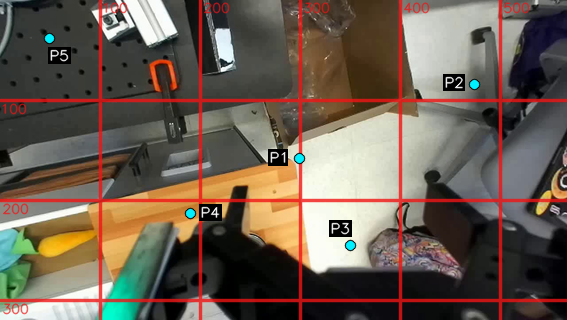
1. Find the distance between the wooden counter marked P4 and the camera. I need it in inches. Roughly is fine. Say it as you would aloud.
Twenty-five inches
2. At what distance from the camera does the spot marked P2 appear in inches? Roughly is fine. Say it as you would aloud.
Fifty-three inches
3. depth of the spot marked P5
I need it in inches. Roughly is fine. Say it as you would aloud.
Seventeen inches
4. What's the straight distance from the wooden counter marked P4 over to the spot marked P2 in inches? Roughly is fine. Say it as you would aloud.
Fifty inches
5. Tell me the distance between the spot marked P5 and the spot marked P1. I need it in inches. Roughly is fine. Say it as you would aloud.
Thirty-six inches
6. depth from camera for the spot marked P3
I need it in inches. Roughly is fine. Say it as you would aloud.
Fifty-six inches
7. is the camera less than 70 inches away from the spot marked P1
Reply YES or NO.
YES
